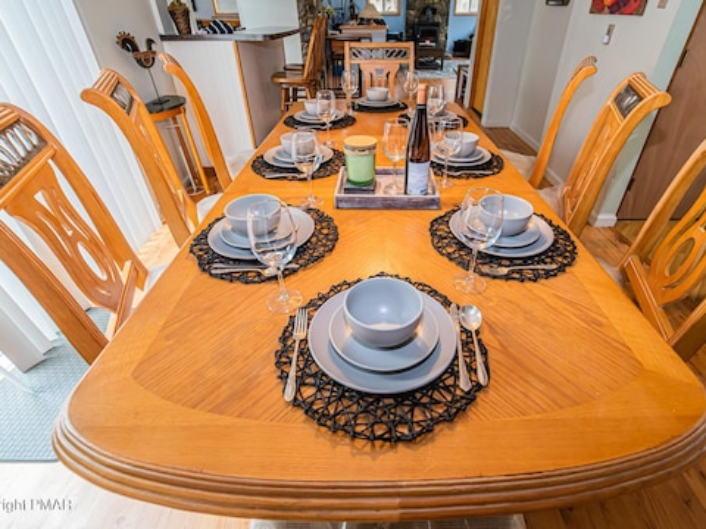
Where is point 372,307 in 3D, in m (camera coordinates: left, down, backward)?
(-0.04, 0.08, -0.64)

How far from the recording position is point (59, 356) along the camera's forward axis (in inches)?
68.0

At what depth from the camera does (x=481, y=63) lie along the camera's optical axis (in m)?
4.38

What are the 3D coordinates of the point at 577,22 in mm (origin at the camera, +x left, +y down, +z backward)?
(-1645, -1765, -2541)

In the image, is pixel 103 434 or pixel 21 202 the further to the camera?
pixel 21 202

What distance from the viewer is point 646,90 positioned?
3.60ft

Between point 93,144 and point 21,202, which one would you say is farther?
point 93,144

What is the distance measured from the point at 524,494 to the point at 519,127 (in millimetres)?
4229

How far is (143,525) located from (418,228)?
1.20 metres

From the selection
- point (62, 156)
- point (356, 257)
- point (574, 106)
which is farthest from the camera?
point (574, 106)

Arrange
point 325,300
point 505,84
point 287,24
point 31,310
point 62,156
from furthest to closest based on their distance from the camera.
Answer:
point 287,24 > point 505,84 > point 31,310 > point 62,156 > point 325,300

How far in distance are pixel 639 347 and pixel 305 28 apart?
6595 mm

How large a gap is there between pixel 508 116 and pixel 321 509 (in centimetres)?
458

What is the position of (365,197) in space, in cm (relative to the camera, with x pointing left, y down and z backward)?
(-4, -19, -103)

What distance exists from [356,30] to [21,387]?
7517 mm

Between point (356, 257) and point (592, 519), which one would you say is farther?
point (592, 519)

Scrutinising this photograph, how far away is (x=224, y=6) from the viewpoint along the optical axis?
694 centimetres

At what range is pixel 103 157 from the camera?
213cm

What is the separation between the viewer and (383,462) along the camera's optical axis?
0.48 meters

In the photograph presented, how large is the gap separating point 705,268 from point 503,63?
371cm

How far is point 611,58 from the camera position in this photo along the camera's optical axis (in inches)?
85.2

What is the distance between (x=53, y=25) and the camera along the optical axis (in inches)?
71.5

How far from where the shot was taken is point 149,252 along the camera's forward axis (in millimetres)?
2413
